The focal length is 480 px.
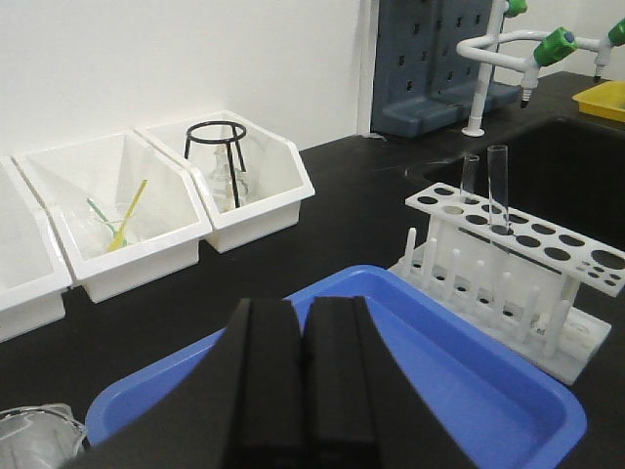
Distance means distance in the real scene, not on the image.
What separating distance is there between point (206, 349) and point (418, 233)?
1.163ft

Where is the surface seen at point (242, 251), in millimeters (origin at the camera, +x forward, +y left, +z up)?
(628, 78, -49)

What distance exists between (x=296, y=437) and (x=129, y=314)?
0.492 meters

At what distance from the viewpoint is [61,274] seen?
478 millimetres

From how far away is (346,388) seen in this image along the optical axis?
0.279ft

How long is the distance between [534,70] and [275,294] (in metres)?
0.533

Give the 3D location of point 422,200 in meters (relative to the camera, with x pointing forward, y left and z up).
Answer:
(0.557, -0.139, 0.016)

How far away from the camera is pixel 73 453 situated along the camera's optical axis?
0.944 feet

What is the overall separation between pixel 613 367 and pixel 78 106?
2.256 ft

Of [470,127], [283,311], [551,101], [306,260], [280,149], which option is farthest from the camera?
[551,101]

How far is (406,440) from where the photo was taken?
73 mm

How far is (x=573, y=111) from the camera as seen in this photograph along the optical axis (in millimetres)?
1119

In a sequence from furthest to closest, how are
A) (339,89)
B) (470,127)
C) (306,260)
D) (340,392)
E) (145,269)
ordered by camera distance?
(470,127) → (339,89) → (306,260) → (145,269) → (340,392)

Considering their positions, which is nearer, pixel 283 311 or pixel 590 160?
pixel 283 311

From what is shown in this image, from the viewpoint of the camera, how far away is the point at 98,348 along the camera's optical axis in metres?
0.479

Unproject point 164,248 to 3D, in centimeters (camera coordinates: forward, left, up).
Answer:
(53.8, 15.4, -3.8)

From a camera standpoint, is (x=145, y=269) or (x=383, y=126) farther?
(x=383, y=126)

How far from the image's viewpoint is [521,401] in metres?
0.414

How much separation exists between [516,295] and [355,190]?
34.2 cm

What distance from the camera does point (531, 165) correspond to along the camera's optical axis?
108.4 cm

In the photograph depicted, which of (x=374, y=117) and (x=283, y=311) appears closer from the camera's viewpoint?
(x=283, y=311)

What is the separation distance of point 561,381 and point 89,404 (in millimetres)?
426

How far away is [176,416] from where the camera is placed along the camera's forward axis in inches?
2.86
